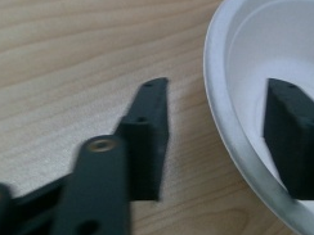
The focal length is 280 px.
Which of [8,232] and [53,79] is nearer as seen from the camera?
[8,232]

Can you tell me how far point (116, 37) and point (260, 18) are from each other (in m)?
0.08

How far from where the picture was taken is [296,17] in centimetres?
13.6

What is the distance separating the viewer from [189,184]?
5.01 inches

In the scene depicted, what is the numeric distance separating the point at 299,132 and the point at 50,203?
6.6 centimetres

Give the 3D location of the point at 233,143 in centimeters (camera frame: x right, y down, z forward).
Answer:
(2.5, 0.8, 8.8)

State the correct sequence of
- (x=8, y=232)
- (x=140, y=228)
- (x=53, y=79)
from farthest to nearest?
1. (x=53, y=79)
2. (x=140, y=228)
3. (x=8, y=232)

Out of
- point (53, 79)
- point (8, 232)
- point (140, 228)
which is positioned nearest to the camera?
point (8, 232)

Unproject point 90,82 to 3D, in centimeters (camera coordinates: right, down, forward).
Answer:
(-3.2, -1.7, 14.3)

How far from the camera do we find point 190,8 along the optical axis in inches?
6.69

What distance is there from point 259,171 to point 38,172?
90 mm

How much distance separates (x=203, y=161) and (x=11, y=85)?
0.314 feet

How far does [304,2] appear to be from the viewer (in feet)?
0.43

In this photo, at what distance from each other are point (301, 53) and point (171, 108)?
84 mm

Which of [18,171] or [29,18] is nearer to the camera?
[18,171]

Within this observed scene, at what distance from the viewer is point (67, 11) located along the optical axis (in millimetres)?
159

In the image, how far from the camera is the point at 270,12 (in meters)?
0.13

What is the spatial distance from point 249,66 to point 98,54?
79 mm

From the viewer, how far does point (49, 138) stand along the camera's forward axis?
0.428 ft

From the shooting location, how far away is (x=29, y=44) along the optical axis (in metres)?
0.15

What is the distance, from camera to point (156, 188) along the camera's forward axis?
83 mm

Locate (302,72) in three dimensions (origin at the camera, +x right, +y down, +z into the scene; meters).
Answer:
(0.087, -0.027, 0.154)

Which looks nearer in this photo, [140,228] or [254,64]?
[140,228]
